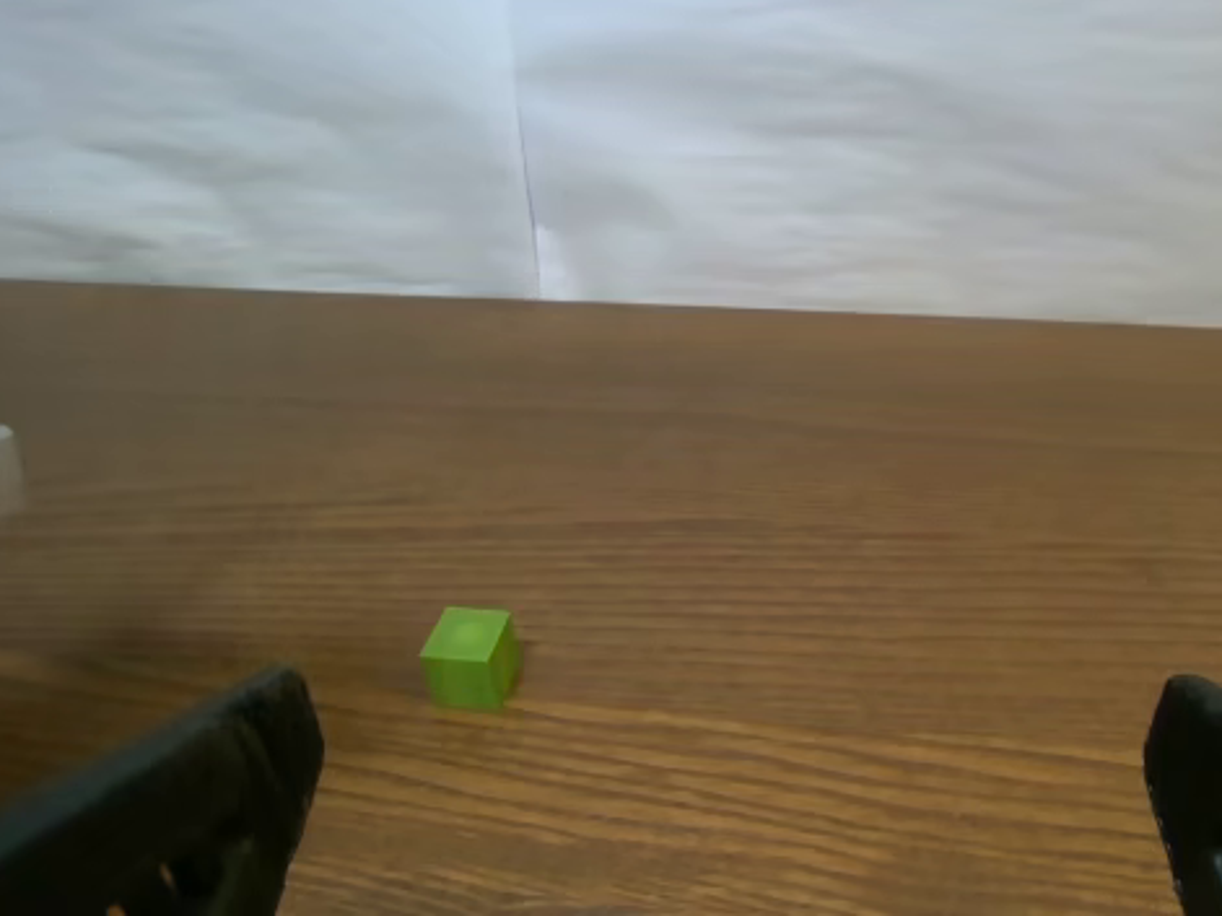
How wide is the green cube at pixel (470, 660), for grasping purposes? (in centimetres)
3.6 centimetres
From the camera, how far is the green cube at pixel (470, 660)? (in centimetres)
30.3 centimetres
